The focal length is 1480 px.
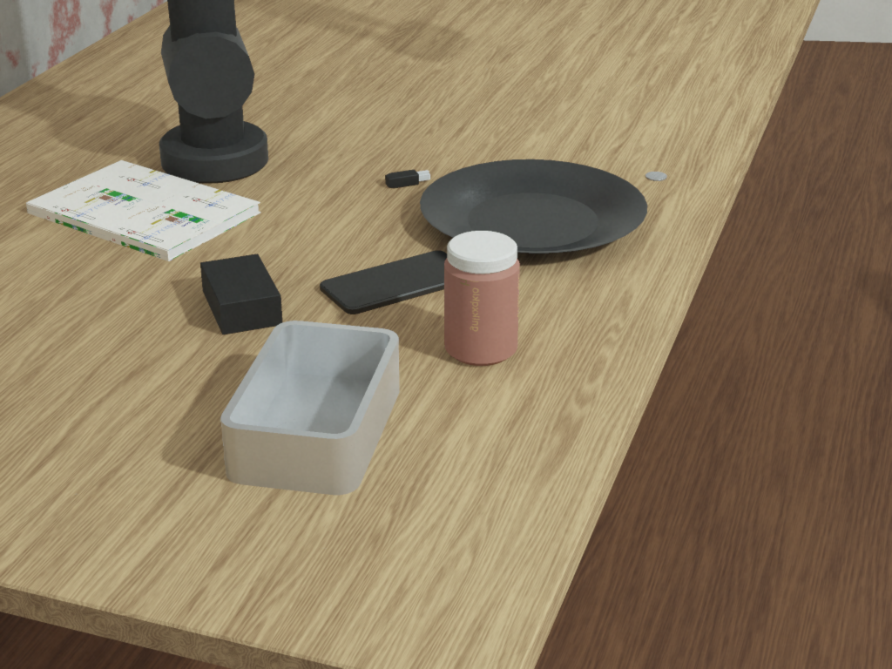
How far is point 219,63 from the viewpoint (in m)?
1.707

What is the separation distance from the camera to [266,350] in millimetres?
1309

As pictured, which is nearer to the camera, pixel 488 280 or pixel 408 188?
pixel 488 280

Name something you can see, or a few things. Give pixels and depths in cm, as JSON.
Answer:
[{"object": "phone", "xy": [387, 283], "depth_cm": 152.3}, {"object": "book", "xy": [144, 209], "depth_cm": 167.2}]

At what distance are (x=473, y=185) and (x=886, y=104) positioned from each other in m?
2.640

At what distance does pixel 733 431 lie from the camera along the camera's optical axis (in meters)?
2.629

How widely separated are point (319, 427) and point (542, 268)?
14.90 inches

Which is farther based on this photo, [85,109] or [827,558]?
[827,558]

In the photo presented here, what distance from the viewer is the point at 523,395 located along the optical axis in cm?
134.8

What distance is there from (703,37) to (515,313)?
1023 millimetres

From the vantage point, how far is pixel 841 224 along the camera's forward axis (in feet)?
11.096

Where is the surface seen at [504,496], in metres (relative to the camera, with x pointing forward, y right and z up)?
(1.210, 0.048, -0.133)

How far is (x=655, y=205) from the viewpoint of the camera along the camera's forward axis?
1.712 m

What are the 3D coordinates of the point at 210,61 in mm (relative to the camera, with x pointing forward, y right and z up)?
(1704, -271, 314)

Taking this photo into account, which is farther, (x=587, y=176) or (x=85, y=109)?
(x=85, y=109)

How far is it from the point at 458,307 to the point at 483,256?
55 mm

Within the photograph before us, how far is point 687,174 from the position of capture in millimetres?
1789

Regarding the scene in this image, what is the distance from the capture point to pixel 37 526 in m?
1.176
